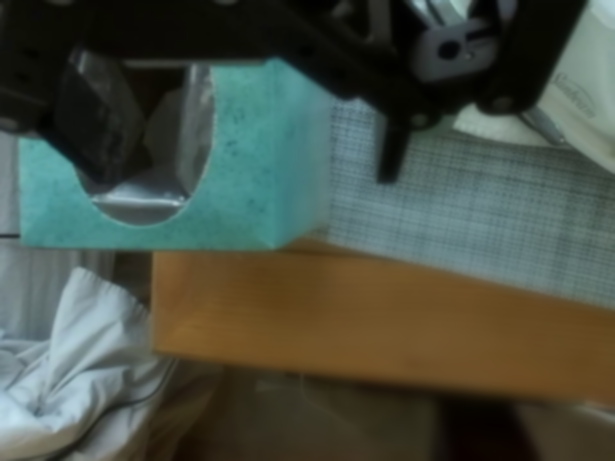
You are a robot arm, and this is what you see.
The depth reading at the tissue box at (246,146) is 16.4 cm.
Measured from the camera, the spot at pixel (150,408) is 54.5 cm away.
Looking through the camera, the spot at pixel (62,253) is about 55.9 cm away.
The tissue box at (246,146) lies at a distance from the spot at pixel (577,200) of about 22.5 cm.
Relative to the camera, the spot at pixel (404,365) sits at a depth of 30.5 cm.
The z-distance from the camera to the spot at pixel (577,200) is 28.5 cm.
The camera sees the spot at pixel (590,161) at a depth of 28.2 cm.
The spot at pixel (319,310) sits 31.3 cm from the camera.
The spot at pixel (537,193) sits 29.0 cm from the camera.
